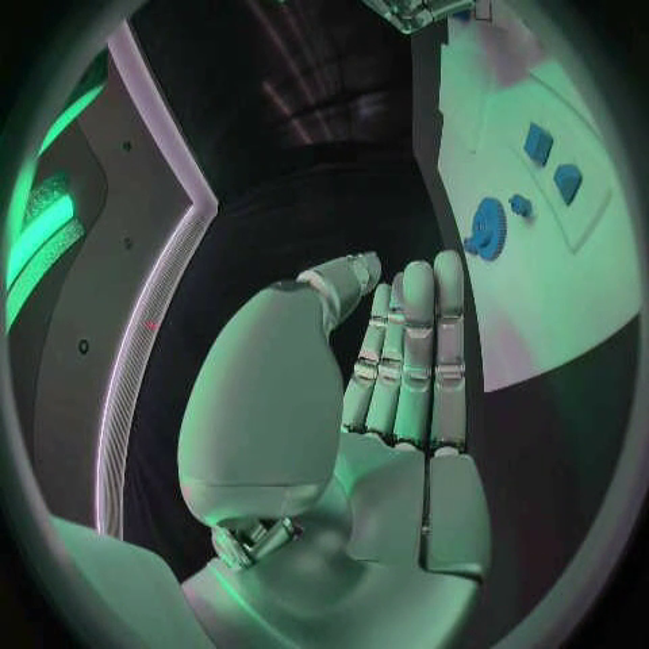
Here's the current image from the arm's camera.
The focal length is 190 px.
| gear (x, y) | (486, 229) |
